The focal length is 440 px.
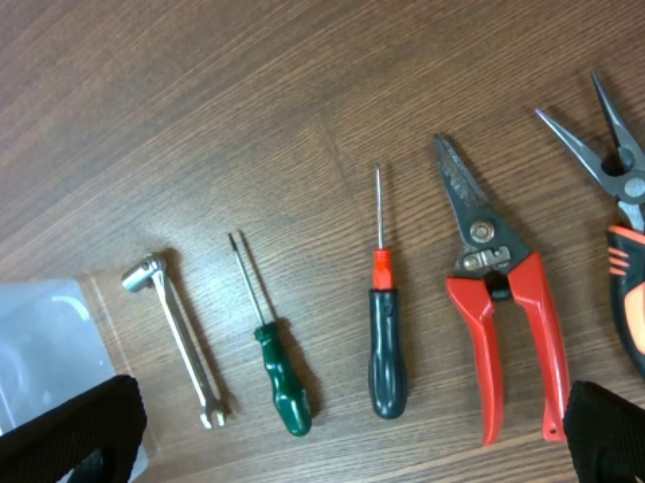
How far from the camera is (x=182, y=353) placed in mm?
324

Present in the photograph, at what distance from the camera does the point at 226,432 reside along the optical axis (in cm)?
31.5

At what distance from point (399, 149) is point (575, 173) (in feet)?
0.311

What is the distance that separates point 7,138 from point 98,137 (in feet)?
0.330

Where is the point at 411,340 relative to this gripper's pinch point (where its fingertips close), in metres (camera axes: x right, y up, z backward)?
(0.047, -0.024, -0.162)

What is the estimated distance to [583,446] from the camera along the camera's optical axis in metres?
0.084

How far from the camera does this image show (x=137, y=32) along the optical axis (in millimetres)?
317

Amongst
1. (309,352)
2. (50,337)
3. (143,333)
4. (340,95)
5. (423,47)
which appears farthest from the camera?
(50,337)

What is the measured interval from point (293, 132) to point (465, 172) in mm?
110

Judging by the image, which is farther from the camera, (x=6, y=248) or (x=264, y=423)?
(x=6, y=248)

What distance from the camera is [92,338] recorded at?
14.08 inches

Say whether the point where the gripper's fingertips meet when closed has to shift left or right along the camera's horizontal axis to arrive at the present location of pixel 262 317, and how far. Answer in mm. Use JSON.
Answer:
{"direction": "left", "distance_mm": 46}

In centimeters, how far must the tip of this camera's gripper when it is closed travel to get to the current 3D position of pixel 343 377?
18.9

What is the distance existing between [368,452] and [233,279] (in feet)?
0.470

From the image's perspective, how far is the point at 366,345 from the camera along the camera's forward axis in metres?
0.268

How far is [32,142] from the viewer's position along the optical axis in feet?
1.201

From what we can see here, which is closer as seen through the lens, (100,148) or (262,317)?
(262,317)

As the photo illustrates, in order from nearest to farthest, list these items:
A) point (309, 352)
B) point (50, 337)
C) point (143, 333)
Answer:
1. point (309, 352)
2. point (143, 333)
3. point (50, 337)

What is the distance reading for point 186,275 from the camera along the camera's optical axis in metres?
0.317

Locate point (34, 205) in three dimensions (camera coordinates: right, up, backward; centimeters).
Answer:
(-23.5, 2.9, -37.1)

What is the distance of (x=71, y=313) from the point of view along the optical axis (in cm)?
36.4

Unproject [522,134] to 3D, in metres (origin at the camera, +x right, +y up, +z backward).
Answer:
(0.107, 0.057, -0.225)

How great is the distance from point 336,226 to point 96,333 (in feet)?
0.727

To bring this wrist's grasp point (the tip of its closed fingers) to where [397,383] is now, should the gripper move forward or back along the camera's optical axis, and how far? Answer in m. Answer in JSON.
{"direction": "forward", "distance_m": 0.149}

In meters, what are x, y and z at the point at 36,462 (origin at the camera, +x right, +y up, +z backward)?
(-0.042, -0.033, -0.068)

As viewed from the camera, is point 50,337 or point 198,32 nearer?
point 198,32

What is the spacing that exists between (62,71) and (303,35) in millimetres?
204
